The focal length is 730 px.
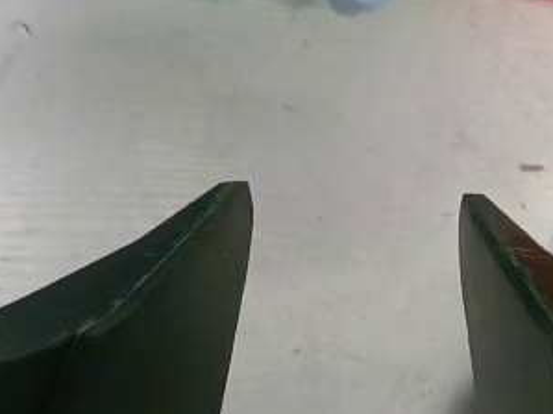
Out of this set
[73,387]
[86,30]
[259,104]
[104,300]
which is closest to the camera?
[73,387]

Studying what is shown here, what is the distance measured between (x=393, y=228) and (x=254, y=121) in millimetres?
74

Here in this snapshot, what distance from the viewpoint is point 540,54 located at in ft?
0.933

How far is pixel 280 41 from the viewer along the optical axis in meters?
0.259

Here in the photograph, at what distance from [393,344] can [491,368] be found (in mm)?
213

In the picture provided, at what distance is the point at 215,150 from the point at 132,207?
0.035m

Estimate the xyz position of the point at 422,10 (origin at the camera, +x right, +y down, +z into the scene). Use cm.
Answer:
(5.5, -7.5, 26.6)

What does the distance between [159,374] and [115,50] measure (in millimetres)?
171

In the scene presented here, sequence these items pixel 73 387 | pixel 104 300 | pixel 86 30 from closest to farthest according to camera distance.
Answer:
1. pixel 73 387
2. pixel 104 300
3. pixel 86 30

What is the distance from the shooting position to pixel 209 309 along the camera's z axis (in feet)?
0.401

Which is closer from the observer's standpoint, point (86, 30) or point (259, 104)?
point (86, 30)

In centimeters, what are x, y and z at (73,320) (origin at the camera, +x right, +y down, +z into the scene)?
(-2.2, 1.2, 8.5)

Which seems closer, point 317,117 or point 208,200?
point 208,200

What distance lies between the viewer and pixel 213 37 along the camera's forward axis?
253 millimetres

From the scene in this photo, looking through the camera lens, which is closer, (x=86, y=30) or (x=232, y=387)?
(x=86, y=30)

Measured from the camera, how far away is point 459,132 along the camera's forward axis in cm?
28.8

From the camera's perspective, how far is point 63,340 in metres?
0.077

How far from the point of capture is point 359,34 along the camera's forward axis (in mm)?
264

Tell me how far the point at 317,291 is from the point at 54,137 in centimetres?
11.5

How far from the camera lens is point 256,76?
261 mm

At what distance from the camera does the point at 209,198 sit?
0.137 m

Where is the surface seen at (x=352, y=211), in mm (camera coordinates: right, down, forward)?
(30, 2, 288)

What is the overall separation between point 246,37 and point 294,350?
0.128m
